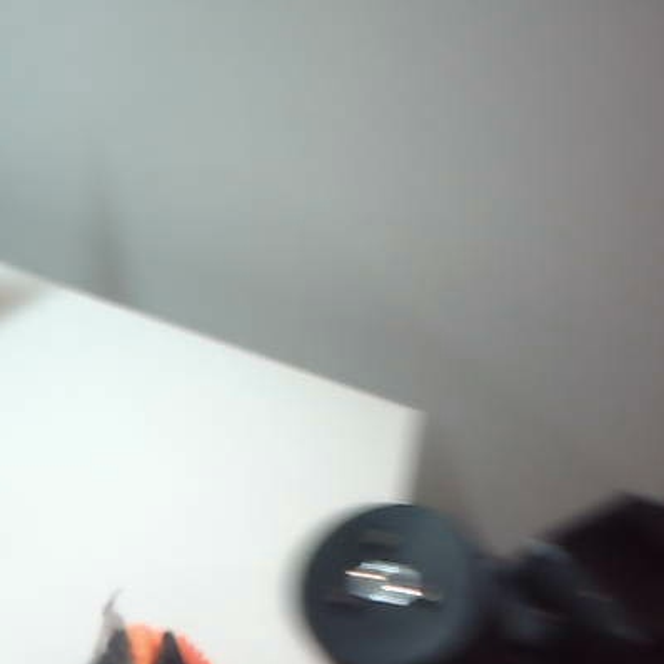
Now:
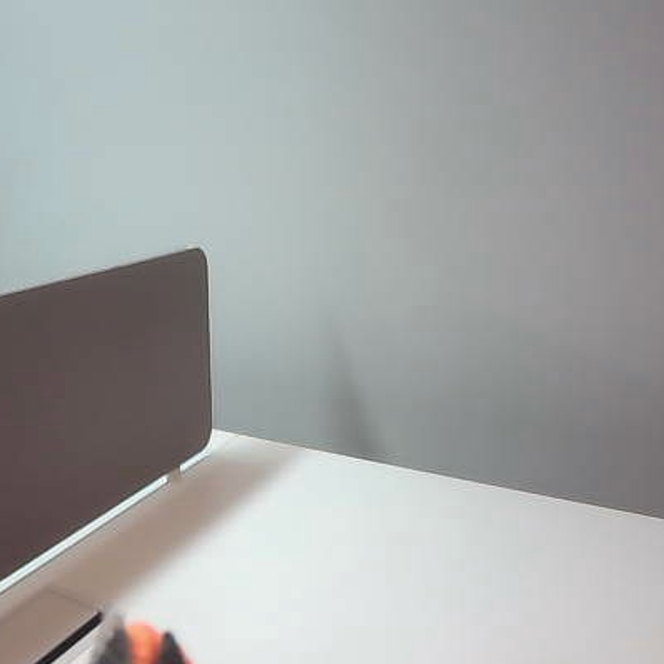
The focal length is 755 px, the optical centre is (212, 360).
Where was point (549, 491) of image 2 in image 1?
[278, 358]
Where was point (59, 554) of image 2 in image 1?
out of view
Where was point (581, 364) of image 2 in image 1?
[330, 245]
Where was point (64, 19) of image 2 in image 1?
out of view
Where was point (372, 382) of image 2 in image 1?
[137, 229]
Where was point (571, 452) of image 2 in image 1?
[304, 325]
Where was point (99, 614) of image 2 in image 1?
out of view
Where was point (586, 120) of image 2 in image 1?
[386, 3]
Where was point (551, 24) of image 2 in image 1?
out of view
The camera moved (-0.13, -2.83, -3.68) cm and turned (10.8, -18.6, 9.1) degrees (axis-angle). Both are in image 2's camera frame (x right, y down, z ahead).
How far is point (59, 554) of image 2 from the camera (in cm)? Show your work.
Match in image 1: out of view, so can't triangulate
Depth by eye ~ 95.0 cm
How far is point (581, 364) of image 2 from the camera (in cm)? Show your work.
Match in image 1: (330, 245)
Lens distortion: small
Without the rotation = (330, 245) rotated by (-10.8, 18.6, -9.1) degrees = (590, 345)
Shift in y = 345 - 364 = -19 px
Pixels from centre = 345 - 360 = -15 px
Depth = (focal length * move down - pixels from centre * move ahead) / shift = (755 * (-2.83) - (-15) * (-3.68)) / (-19) = (-2136.65 - 55.2) / (-19) = -2191.85 / (-19) = 115.4 cm
